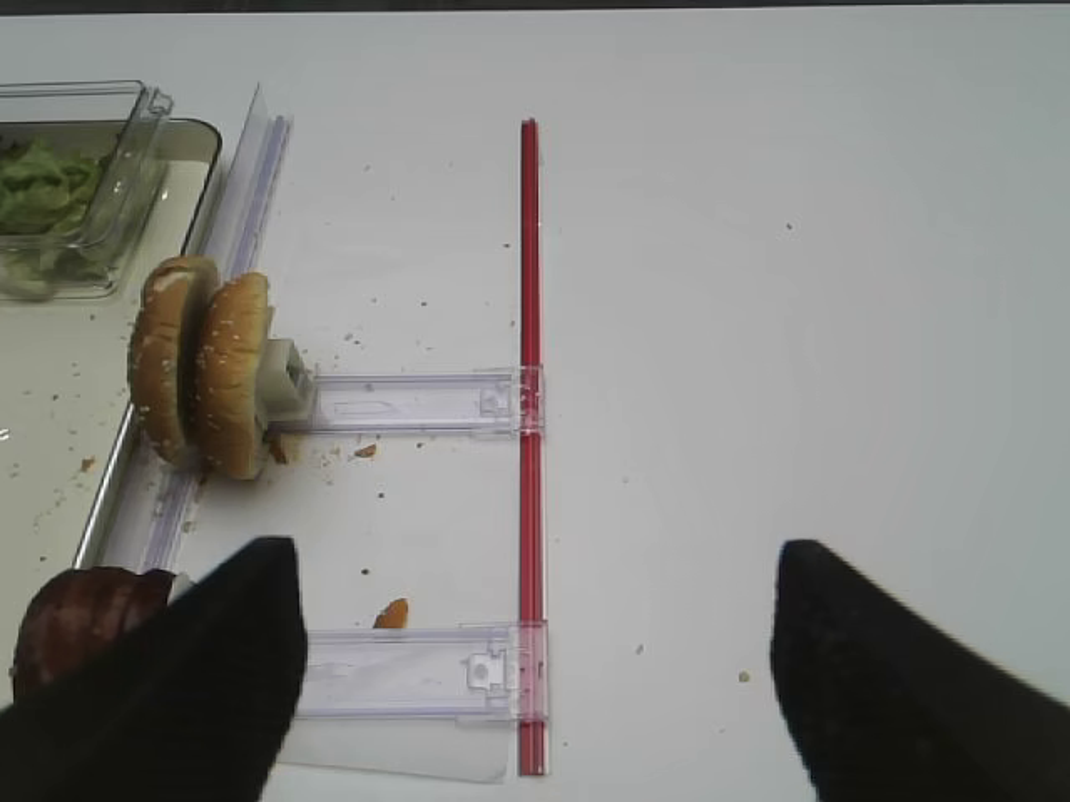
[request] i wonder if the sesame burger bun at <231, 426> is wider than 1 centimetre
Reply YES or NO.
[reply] YES
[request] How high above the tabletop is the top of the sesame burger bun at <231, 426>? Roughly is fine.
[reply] Its top is 8 centimetres up.
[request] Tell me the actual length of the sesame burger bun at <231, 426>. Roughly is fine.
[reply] Approximately 8 centimetres.
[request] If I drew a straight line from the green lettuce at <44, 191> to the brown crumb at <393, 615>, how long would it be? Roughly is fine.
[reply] About 32 centimetres apart.
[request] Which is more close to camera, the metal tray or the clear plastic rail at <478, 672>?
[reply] I'd say the clear plastic rail.
